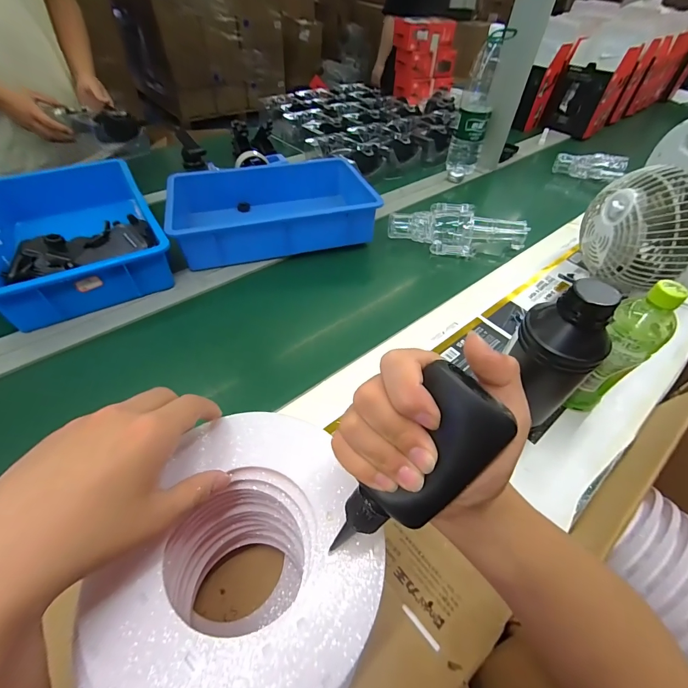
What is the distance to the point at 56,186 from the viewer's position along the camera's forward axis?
0.838 m

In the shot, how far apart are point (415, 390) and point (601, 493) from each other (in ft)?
1.286

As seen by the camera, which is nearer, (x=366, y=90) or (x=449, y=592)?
(x=449, y=592)

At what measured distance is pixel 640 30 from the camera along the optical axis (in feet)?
3.839

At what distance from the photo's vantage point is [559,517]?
1.355ft

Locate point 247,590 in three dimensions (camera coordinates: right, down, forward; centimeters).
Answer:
(-9.8, 24.9, 35.2)

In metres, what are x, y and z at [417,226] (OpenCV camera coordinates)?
(0.160, -0.256, 0.758)

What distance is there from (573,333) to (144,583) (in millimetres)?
418

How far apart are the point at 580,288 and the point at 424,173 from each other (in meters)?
0.878

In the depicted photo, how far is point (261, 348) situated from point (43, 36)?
958mm

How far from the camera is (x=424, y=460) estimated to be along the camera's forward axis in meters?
0.185

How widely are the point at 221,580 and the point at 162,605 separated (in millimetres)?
157

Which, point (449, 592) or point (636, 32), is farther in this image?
point (636, 32)

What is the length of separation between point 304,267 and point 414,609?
59.3 cm

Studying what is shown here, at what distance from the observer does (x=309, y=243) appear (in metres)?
0.715

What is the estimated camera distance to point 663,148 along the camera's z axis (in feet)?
1.884

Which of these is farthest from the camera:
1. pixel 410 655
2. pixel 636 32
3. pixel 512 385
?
pixel 636 32

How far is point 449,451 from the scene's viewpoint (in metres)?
0.187

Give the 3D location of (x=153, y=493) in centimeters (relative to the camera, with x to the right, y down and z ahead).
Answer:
(-11.3, 8.9, 20.6)

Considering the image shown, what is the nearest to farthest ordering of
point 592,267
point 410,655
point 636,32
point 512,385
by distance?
point 512,385
point 410,655
point 592,267
point 636,32

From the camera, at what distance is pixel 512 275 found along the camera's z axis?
700mm

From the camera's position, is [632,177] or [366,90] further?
[366,90]

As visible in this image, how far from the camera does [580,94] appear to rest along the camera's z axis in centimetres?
122.4
